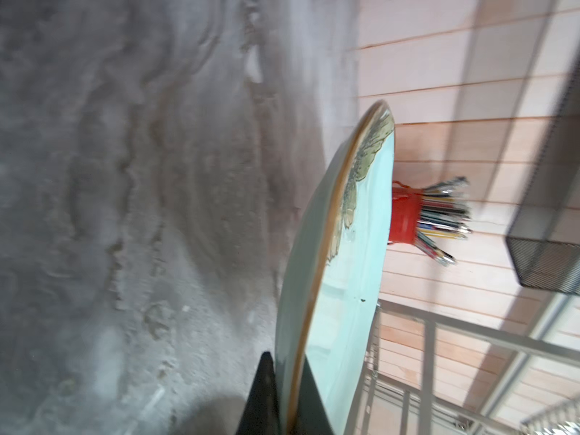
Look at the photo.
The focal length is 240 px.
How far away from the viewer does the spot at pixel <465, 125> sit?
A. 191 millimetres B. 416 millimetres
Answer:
B. 416 millimetres
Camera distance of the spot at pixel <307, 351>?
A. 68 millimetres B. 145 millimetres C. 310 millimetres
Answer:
B. 145 millimetres
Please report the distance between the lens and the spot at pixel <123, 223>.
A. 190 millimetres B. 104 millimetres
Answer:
B. 104 millimetres
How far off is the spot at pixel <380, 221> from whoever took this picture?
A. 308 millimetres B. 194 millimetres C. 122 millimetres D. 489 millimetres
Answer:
B. 194 millimetres
